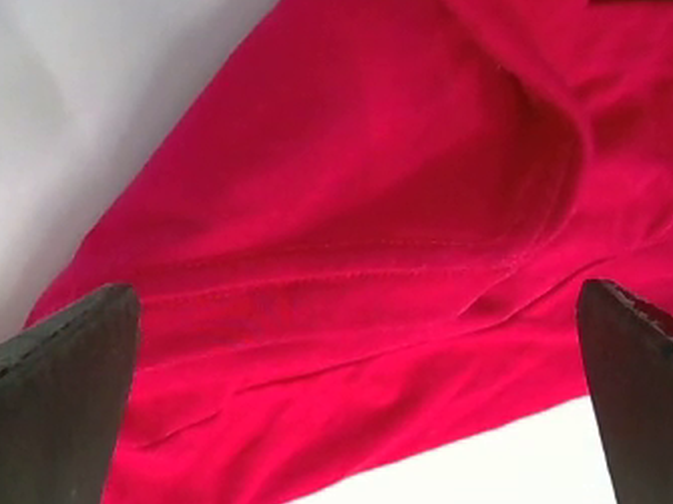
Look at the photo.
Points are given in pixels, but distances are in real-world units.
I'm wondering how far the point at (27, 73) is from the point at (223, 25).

4.3 centimetres

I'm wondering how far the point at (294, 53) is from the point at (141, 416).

10.5 centimetres

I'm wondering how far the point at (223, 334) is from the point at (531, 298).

9.7 centimetres

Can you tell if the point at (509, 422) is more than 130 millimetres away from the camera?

yes

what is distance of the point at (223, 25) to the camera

17.4 centimetres

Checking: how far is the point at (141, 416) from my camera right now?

21.3 centimetres

